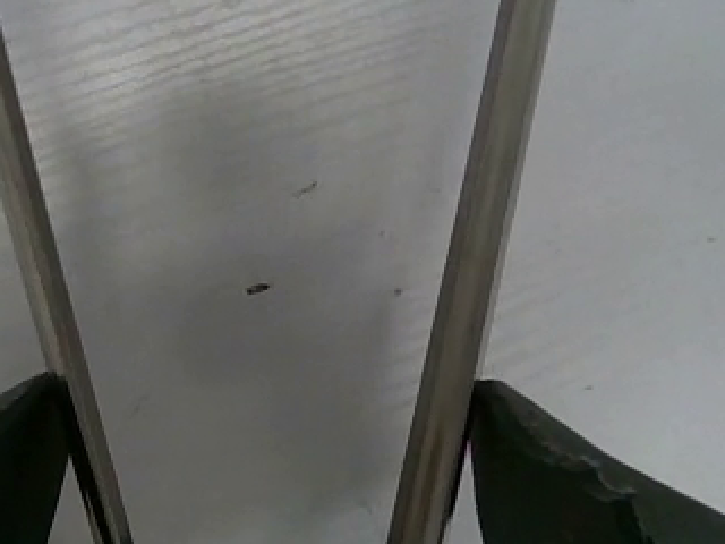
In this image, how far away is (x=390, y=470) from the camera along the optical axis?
0.185m

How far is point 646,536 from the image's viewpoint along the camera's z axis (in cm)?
8.6

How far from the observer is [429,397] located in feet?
0.602

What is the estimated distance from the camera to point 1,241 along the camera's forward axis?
0.534 ft

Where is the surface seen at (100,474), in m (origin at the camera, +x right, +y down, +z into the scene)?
(-0.052, 0.041, 0.173)

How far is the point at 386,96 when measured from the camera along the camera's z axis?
6.81 inches

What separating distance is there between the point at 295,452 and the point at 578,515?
93 mm

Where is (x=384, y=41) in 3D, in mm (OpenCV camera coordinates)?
(4, -44, 171)

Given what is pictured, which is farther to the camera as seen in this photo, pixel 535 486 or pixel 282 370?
pixel 282 370

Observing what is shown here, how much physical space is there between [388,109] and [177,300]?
0.055 meters

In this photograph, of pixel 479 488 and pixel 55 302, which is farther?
pixel 55 302

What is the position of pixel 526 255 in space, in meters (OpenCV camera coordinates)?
(0.033, -0.003, 0.183)

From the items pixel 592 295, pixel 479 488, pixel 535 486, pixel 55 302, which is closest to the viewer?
pixel 535 486

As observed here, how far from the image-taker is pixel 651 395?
0.636 ft

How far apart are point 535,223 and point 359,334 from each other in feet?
0.139

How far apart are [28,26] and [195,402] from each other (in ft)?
0.254

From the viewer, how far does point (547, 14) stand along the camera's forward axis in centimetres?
17.6

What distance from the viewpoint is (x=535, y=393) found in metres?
0.189

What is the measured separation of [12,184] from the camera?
0.161 metres

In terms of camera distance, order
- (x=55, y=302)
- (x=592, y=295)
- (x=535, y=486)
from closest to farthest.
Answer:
(x=535, y=486)
(x=55, y=302)
(x=592, y=295)

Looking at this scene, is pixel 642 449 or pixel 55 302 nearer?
pixel 55 302

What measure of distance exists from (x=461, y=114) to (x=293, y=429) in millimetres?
71
